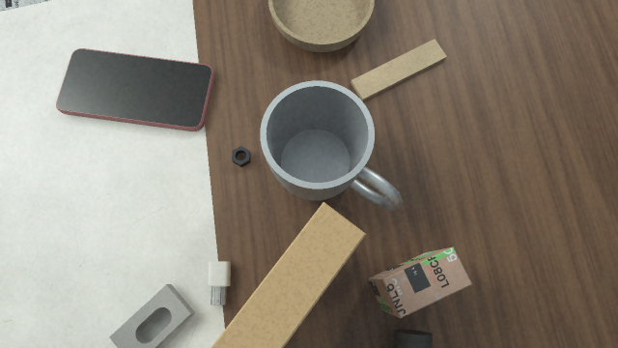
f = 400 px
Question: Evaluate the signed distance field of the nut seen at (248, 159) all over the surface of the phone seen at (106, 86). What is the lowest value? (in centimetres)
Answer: 4

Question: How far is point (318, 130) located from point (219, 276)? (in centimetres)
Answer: 16

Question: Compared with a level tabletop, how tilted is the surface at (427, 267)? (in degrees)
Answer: 1

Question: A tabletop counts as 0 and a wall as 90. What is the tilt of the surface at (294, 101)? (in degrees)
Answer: 89

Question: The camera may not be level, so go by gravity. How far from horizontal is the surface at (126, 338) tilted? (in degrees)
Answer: 0

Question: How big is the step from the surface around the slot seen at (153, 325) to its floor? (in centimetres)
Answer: 1

